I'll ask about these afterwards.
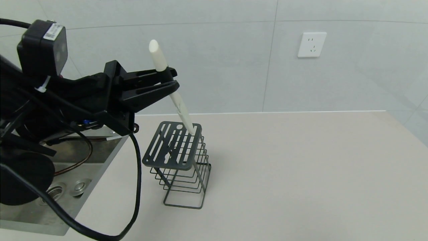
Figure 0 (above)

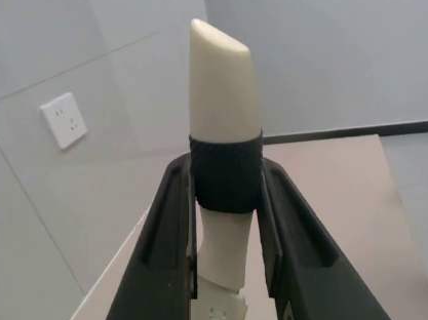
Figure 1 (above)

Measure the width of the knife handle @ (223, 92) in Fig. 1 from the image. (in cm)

2.2 cm

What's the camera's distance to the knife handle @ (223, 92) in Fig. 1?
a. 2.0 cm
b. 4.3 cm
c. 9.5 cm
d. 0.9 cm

c

